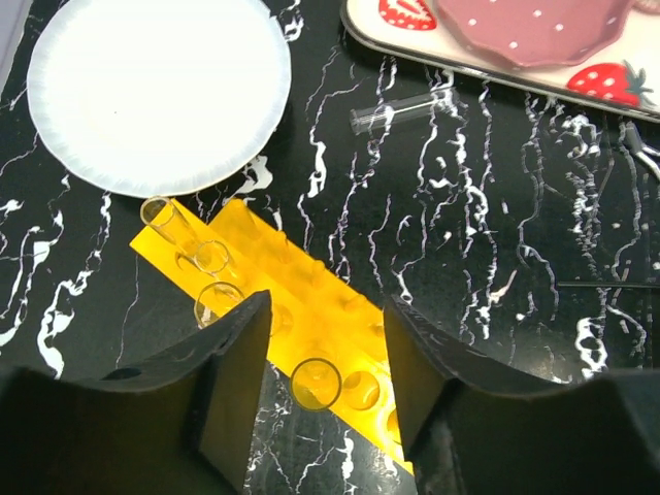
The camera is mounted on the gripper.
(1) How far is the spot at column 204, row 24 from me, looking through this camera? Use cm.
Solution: It's about 34.9 cm away.
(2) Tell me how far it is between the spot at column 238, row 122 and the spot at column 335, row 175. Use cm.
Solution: My estimate is 9.2 cm.
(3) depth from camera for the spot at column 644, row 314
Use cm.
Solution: 34.0 cm, roughly.
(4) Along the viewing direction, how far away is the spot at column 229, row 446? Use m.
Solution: The depth is 0.089 m.
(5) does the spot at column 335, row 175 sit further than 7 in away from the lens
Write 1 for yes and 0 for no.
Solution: 1
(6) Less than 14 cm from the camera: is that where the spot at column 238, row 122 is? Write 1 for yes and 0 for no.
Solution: 0
